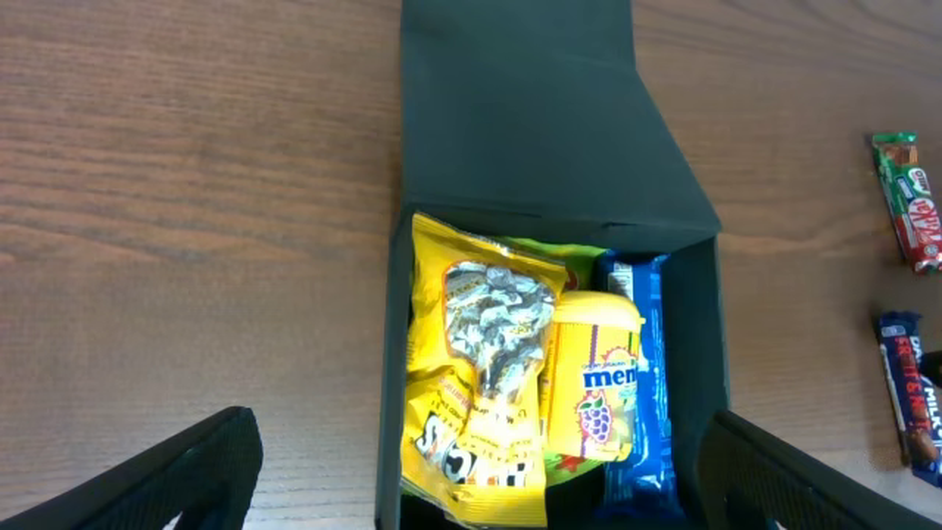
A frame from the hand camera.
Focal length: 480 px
<question>Once the picture is rotated 180 degrees, which would have the larger top-origin y pixel value, the yellow snack packet @ [590, 374] or the lid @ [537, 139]?</question>
<answer>the lid</answer>
<question>To approach the lid from its side facing away from the gripper, should you come in from the right or left, in the camera's view?</question>
<answer>right</answer>
<question>Would at least one of these be false in the camera view: 'the yellow snack packet @ [590, 374] is right of the gripper', 'the gripper is left of the yellow snack packet @ [590, 374]'?</question>
<answer>no</answer>
